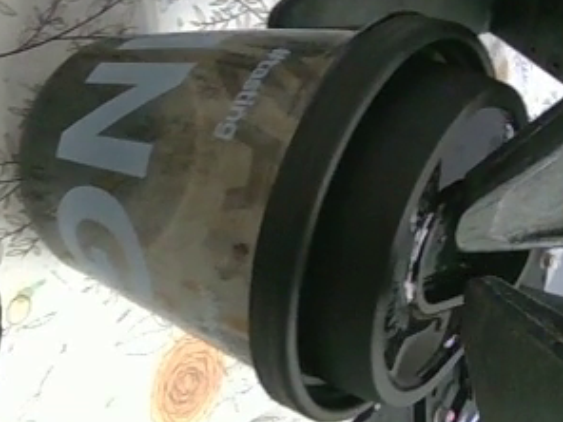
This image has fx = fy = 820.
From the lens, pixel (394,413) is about 46 cm away.
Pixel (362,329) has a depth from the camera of 15 cm.
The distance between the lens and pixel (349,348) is 15 cm.
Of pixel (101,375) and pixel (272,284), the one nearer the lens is pixel (272,284).
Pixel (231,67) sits 17 cm from the camera.
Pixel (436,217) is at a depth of 15 cm.
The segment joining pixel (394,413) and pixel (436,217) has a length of 32 cm.
